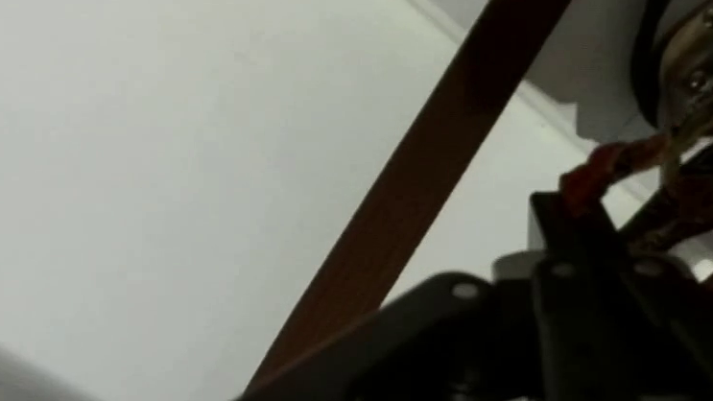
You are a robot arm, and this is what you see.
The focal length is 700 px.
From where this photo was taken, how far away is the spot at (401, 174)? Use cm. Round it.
About 19 centimeters
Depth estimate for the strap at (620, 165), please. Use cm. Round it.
About 15 centimeters
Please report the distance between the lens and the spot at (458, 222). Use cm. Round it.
About 23 centimeters
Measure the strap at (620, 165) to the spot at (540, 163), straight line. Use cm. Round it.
About 7 centimeters
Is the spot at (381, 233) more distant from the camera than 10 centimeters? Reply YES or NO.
YES
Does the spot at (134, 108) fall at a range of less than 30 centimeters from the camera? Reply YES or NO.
YES
